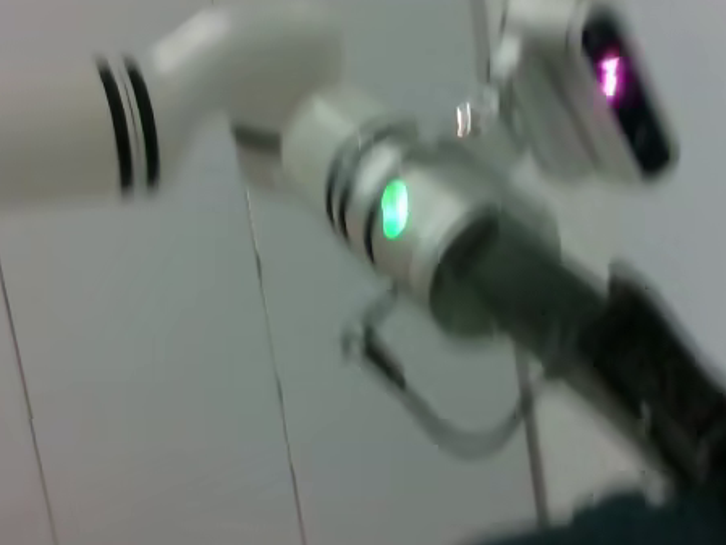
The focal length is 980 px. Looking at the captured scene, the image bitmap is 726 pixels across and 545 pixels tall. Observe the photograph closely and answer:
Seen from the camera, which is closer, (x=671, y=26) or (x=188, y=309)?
(x=671, y=26)

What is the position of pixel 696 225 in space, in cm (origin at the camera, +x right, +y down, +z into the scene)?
(27.9, -3.9, 81.4)

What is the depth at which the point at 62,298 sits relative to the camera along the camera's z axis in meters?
1.39

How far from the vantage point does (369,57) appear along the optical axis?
1.34 metres

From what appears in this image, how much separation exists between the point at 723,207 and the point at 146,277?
0.86 meters

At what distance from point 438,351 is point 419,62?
0.41 meters

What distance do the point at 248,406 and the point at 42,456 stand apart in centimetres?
29.9

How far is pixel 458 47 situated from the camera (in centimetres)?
133.1

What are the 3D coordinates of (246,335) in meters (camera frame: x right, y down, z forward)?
(-0.167, 0.091, 1.410)

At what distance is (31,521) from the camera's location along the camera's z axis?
56.64 inches

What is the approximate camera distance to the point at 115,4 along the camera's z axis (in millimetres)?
1333

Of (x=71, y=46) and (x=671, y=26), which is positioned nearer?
(x=671, y=26)

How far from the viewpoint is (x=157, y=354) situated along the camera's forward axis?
55.45 inches

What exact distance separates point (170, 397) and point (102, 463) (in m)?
0.14

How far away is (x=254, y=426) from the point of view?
143.3cm

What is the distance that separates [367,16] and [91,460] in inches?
29.10

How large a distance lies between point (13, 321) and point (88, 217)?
0.18 metres

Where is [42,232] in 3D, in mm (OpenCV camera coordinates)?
(-440, -55, 1374)

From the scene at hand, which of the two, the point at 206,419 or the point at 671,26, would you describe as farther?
the point at 206,419

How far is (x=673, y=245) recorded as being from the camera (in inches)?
33.84

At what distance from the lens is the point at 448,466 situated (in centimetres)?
146.0
